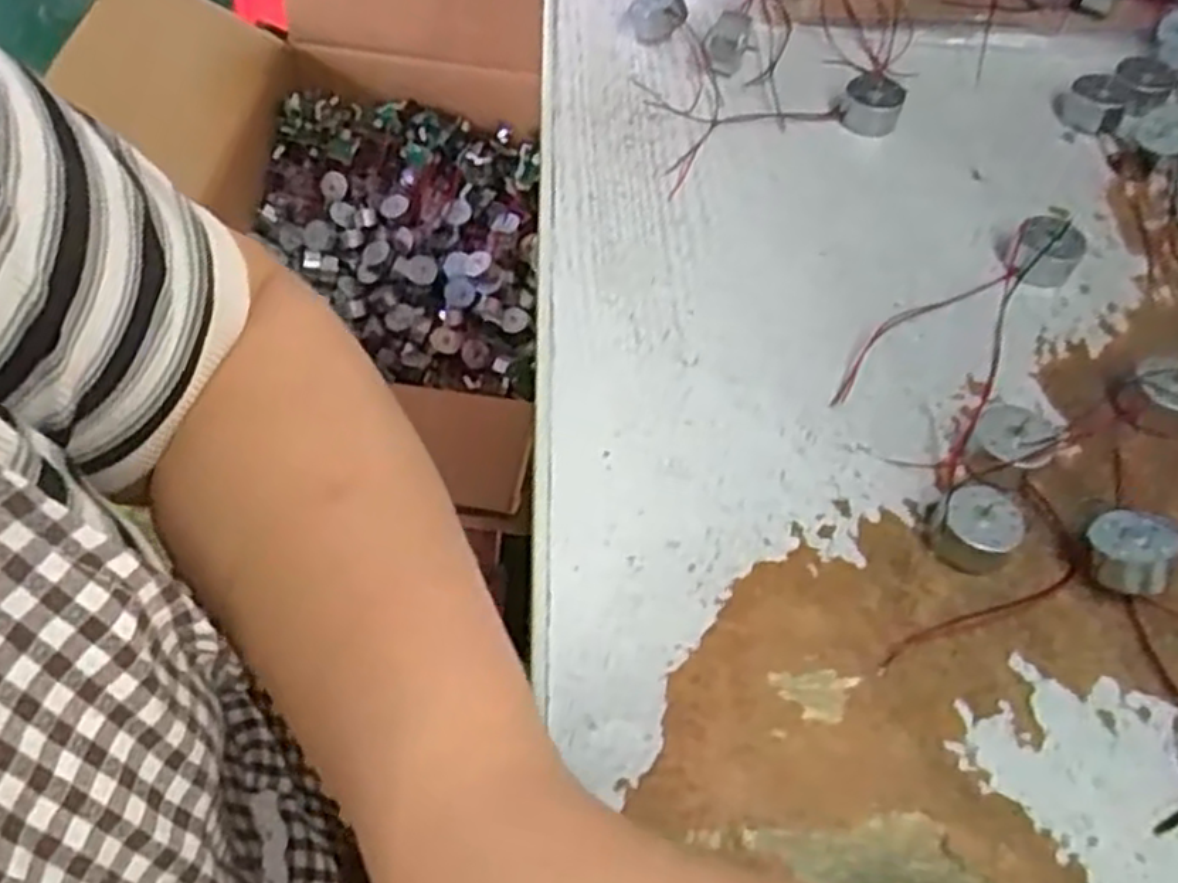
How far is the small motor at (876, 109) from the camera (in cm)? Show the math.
Edge pixels: (839, 104), (904, 104)
Real size ~ 2.7 cm
Size in pixels = 904 - 839 = 65 px
Focal length ~ 980 px
Distance from the camera = focal length * real size / size in pixels = 980 * 2.7 / 65 = 40.7 cm
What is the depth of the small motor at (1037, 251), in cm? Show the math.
Edge pixels: (1016, 278), (1074, 223)
Real size ~ 2.9 cm
Size in pixels = sqrt((1074 - 1016)**2 + (278 - 223)**2) = 80 px
Distance from the camera = focal length * real size / size in pixels = 980 * 2.9 / 80 = 35.5 cm
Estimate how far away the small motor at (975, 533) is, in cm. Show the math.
Edge pixels: (923, 528), (1026, 528)
Real size ~ 3.1 cm
Size in pixels = 1026 - 923 = 103 px
Distance from the camera = focal length * real size / size in pixels = 980 * 3.1 / 103 = 29.5 cm
